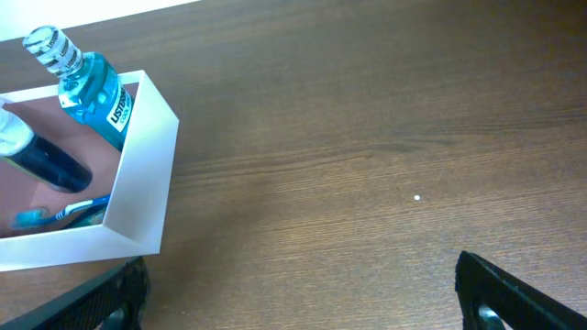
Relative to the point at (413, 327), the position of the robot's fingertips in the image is higher.
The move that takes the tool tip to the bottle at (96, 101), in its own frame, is 0.192m left, 0.007m up and 0.216m forward.
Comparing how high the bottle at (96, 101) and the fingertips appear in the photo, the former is higher.
